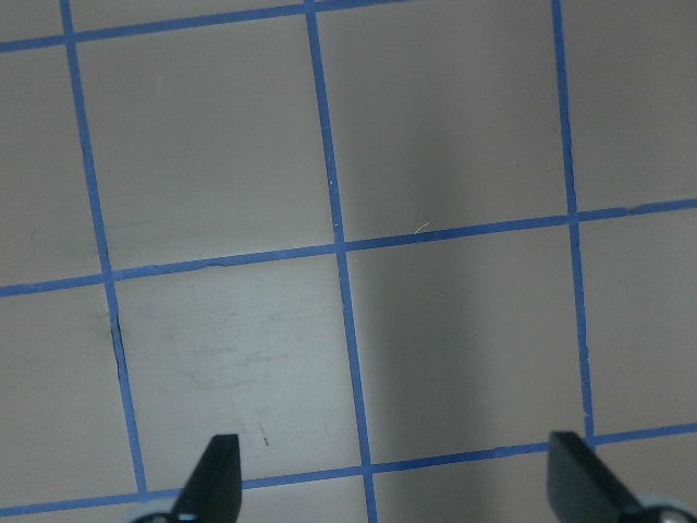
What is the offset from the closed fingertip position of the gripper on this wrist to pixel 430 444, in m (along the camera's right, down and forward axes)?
(0.071, 0.137, 0.378)

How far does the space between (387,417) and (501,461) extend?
132 mm

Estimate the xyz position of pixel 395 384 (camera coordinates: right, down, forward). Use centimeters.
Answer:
(4.5, 13.1, 53.3)

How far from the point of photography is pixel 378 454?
21.20 inches

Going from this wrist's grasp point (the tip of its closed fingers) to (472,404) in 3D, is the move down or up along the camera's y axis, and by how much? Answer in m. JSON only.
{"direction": "down", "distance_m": 0.095}

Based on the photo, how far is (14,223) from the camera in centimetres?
51.4

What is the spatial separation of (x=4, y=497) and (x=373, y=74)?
23.39 inches

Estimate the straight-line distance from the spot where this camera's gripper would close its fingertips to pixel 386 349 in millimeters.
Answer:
371

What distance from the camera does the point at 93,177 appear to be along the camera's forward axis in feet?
1.678

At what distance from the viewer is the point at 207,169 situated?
20.17 inches

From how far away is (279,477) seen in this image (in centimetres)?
54.0

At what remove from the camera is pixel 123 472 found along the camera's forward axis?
53.7 cm

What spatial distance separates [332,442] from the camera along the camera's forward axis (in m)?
0.537

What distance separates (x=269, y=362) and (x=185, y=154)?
0.231 metres

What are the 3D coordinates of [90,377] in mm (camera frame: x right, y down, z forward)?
(-276, 123, 529)

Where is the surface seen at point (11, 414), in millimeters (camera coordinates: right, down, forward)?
(-362, 163, 531)

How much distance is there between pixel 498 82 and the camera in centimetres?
50.8

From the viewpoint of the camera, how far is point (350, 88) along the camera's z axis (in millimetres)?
508

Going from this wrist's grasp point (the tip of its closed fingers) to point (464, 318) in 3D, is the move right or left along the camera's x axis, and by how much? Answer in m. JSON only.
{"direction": "right", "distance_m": 0.104}

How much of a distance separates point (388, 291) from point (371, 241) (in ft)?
0.180

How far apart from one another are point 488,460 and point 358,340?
0.627 feet

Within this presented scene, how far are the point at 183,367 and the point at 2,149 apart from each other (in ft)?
0.942
